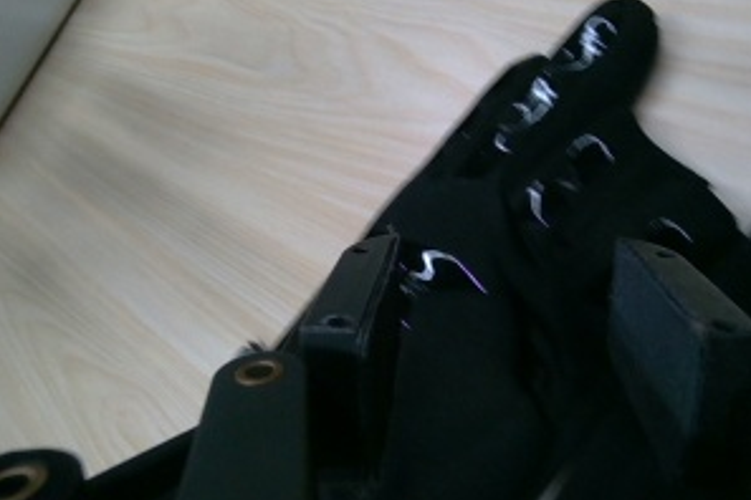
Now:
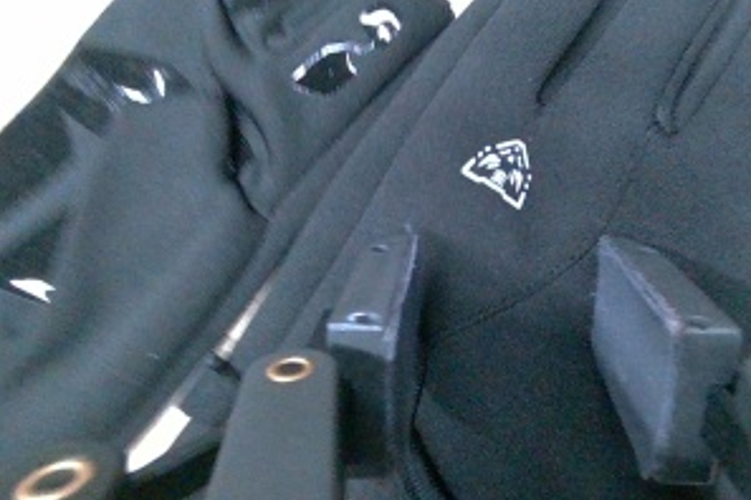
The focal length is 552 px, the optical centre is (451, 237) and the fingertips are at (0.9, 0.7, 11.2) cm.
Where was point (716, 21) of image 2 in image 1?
out of view
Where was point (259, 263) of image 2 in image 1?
[549, 466]
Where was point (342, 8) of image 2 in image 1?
[627, 220]
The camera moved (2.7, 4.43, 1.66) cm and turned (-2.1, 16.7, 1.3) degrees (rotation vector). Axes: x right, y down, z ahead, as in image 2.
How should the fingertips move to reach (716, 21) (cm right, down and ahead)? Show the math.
In image 1: out of view, so can't triangulate
Depth ~ 10.2 cm
Right of the camera = (x - centre x) * depth / focal length = (716 - 451) * 10.2 / 552 = 4.9 cm
Down from the camera = (y - centre y) * depth / focal length = (21 - 237) * 10.2 / 552 = -4.0 cm
Offset = (right, down, depth) - fingertips = (4.9, -4.0, 10.2) - (0.9, 0.7, 11.2) = (4.0, -4.7, -1.0) cm
Would closing now pinch that exact spot? no
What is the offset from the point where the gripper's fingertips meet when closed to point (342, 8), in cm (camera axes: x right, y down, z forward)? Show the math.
In image 1: (627, 220)
Lens distortion: small
With the camera's turn undone = (627, 220) rotated by (2.1, -16.7, -1.3) degrees = (460, 199)
Shift in y = 199 - 8 = 191 px
Pixels from centre = 199 - 237 = -38 px
Depth = (focal length * move down - pixels from centre * move ahead) / shift = (552 * 4.43 - (-38) * 1.66) / 191 = (2445.36 - (-63.08)) / 191 = 2508.44 / 191 = 13.1 cm
Right of the camera = (x - centre x) * depth / focal length = (342 - 451) * 13.1 / 552 = -2.6 cm
Down from the camera = (y - centre y) * depth / focal length = (8 - 237) * 13.1 / 552 = -5.4 cm
Offset = (right, down, depth) - fingertips = (-2.6, -5.4, 13.1) - (0.9, 0.7, 11.2) = (-3.5, -6.1, 1.9) cm
Would closing now pinch that exact spot? no
